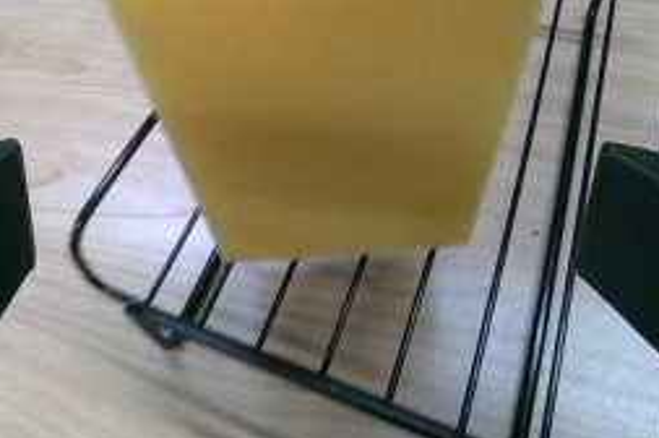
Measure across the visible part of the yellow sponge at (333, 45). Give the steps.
Real size ≈ 6.6 cm
Endpoints: (128, 45), (527, 45)
Size in the image = 527 - 128 = 399 px
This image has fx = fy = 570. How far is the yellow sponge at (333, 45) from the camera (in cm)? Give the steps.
Distance from the camera = focal length * real size / size in the image = 570 * 6.6 / 399 = 9.4 cm
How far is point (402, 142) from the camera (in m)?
0.115
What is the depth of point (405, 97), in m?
0.104
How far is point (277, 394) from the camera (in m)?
0.175
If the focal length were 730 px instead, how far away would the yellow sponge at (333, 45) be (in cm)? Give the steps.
Distance from the camera = focal length * real size / size in the image = 730 * 6.6 / 399 = 12.1 cm
